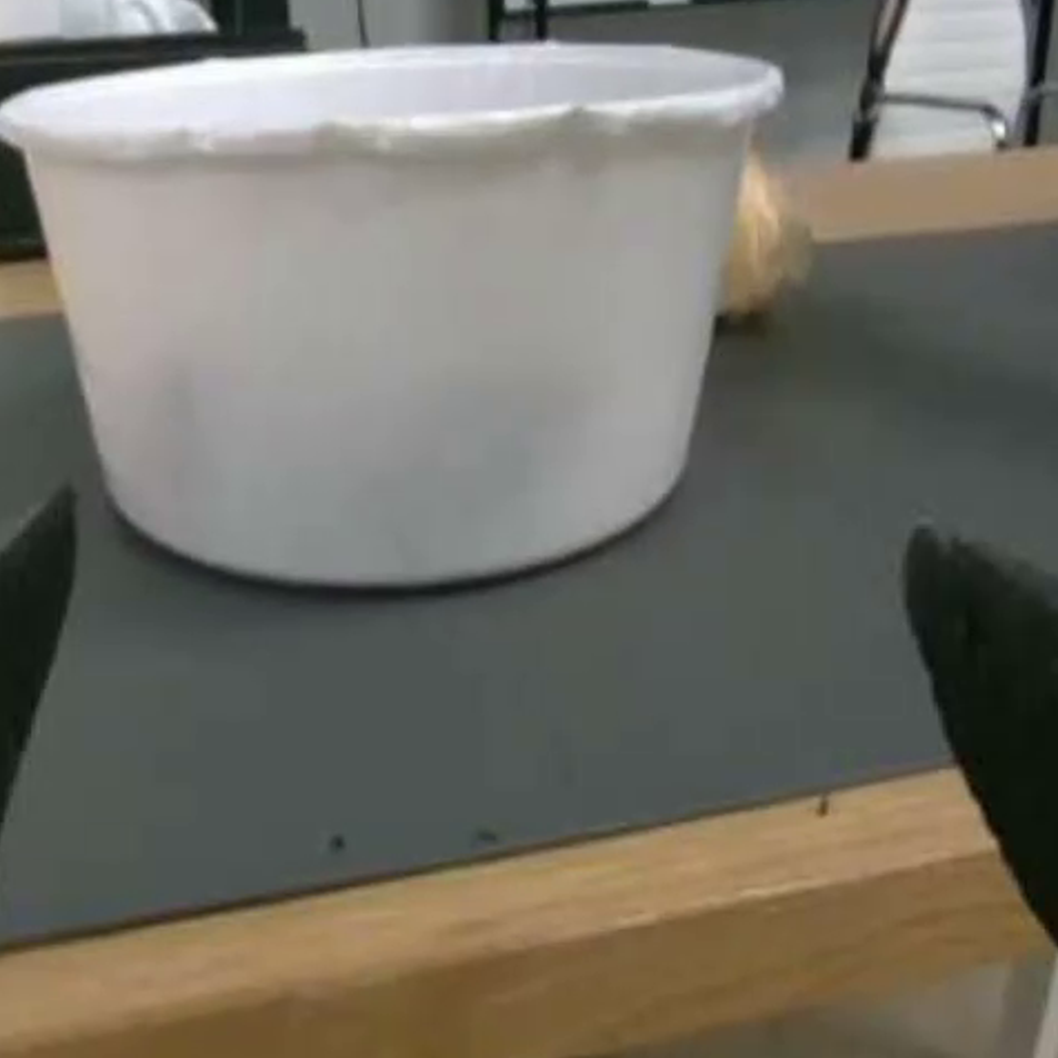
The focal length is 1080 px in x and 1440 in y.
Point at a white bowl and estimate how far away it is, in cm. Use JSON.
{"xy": [394, 292], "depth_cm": 24.3}
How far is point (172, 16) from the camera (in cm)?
69.0
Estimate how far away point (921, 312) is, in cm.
48.5
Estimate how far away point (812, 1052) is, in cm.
122.9
